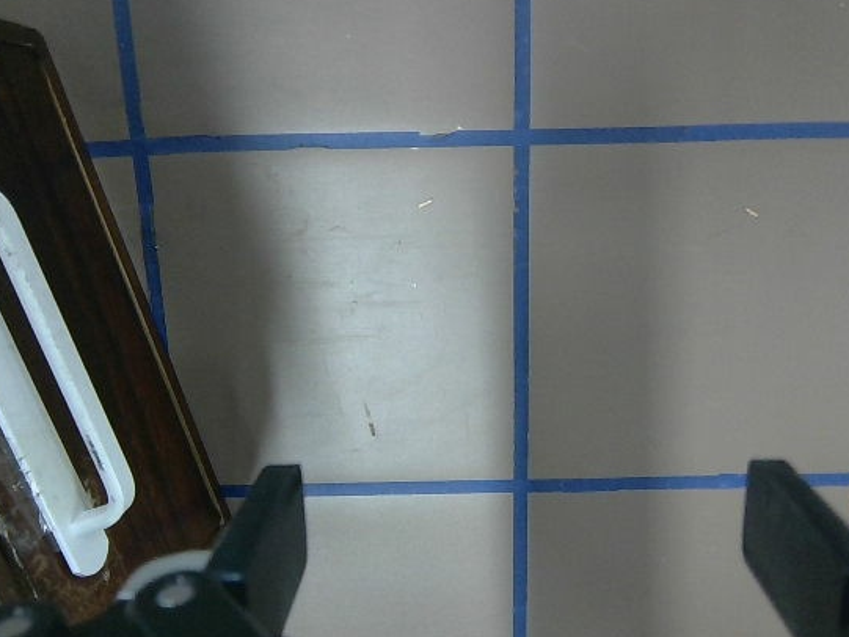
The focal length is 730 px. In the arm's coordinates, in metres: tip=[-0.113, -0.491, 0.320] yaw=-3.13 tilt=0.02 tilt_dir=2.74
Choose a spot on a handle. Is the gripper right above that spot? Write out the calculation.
Handle: at (76, 523)
Spot straight below the gripper: (492, 256)
Offset right in the picture ≈ -0.192 m
Offset up in the picture ≈ -0.093 m
Picture right, in the arm's axes = (cos(yaw), sin(yaw)) = (cos(-3.13), sin(-3.13)) = (-1.000, -0.012)
Picture up, in the arm's axes = (-sin(yaw), cos(yaw)) = (0.012, -1.000)
Move = offset right × picture right + offset up × picture up = -0.192 × (-1.000, -0.012) + (-0.093) × (0.012, -1.000) = (0.191, 0.095) m
Target = tip + move = (-0.113, -0.491) + (0.191, 0.095) = (0.078, -0.396) m
Distance to move = √(0.191² + 0.095²) = 0.213 m
Lined up (within 0.02 m)? 0.213 ≥ 0.02, so no
